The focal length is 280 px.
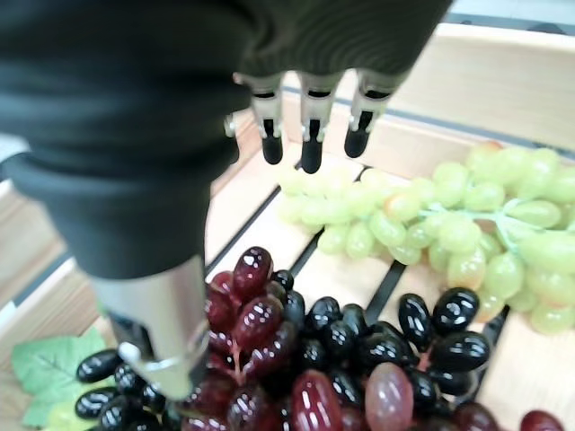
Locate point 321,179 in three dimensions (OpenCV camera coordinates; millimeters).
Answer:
(43, -45, 263)

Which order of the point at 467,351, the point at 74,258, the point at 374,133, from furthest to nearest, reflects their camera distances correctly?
the point at 374,133 > the point at 467,351 > the point at 74,258

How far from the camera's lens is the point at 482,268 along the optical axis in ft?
0.586

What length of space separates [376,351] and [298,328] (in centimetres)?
4.5

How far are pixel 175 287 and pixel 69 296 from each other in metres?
0.237

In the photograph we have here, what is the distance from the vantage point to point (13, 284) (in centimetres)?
20.9

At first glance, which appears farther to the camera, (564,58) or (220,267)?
(220,267)

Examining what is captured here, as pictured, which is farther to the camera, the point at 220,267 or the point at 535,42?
the point at 220,267

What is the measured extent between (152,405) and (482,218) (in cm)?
23.4

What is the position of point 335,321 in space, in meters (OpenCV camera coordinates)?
(0.038, 0.059, 0.178)

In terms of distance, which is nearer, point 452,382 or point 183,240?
point 183,240

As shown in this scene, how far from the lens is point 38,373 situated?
9.04 inches

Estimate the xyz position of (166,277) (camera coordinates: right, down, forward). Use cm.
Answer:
(-2.4, 1.1, 6.4)

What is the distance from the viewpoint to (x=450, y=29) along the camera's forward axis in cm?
18.0

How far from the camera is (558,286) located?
0.159 metres

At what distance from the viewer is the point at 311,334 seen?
0.176 m

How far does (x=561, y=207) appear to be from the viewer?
0.171 metres

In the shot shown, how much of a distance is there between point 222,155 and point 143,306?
39mm

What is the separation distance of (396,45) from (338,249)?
0.590 ft

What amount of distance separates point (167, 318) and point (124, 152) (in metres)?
0.041

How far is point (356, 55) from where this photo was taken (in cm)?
7.3

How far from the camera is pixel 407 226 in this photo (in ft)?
0.686

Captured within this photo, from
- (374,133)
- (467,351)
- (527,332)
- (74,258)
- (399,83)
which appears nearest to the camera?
(74,258)
